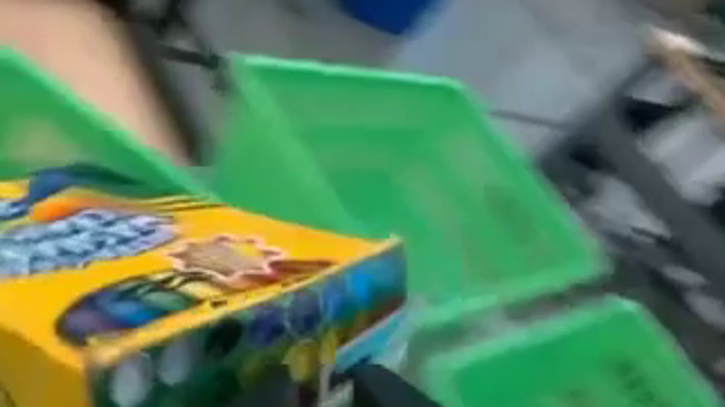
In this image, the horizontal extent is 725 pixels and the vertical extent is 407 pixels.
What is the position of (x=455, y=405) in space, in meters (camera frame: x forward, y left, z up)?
(0.205, -0.025, -0.057)

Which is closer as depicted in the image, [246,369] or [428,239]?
[246,369]

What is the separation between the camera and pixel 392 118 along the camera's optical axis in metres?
0.339

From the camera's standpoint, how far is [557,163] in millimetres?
2763

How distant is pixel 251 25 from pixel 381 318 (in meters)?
2.635

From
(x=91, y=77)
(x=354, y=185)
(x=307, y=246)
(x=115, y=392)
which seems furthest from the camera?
(x=91, y=77)

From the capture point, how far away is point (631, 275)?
9.009 ft

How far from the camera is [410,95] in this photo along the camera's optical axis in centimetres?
33.6

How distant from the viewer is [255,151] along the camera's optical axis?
0.245 m

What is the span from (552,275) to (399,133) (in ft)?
0.327

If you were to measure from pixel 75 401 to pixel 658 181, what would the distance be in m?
2.625

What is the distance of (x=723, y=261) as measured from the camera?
7.802ft

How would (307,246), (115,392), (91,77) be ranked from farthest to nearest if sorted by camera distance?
(91,77) > (307,246) > (115,392)

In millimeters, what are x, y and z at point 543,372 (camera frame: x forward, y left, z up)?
(305, -72, -69)

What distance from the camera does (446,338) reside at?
0.237 meters

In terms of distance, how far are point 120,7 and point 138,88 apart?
92mm

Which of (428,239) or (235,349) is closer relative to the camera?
(235,349)

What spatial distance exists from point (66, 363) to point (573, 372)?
0.283 metres

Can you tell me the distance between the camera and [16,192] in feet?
0.453

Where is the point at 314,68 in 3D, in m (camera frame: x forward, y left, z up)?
(0.278, 0.019, 0.050)

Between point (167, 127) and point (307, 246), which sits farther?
point (167, 127)

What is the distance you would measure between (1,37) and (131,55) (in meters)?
0.109

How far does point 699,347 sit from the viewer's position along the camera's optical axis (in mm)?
2624
